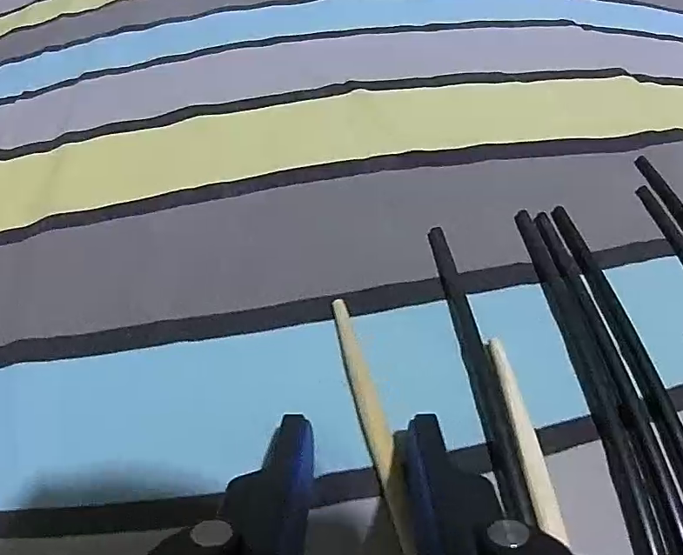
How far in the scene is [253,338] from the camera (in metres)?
0.144

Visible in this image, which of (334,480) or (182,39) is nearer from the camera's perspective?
(334,480)

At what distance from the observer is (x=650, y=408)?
127mm

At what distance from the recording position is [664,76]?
232 millimetres

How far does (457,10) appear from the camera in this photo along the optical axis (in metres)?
0.263

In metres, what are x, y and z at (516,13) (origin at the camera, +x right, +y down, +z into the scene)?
(0.097, -0.150, 0.264)

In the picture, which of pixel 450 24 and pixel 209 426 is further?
pixel 450 24

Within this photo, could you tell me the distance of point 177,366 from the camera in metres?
0.139

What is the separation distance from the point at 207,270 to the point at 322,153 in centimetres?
6.2

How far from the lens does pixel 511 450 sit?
0.122 meters

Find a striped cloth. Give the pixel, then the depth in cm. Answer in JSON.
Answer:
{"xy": [196, 138], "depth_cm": 19.7}

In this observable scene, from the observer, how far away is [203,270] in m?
0.158

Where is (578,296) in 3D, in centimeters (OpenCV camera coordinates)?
(7.1, 0.5, 15.0)

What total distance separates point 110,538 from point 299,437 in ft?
0.184

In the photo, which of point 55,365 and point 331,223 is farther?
point 331,223

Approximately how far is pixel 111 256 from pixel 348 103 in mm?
109

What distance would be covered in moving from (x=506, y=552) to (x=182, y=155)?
171mm

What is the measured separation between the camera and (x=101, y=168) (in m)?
0.189
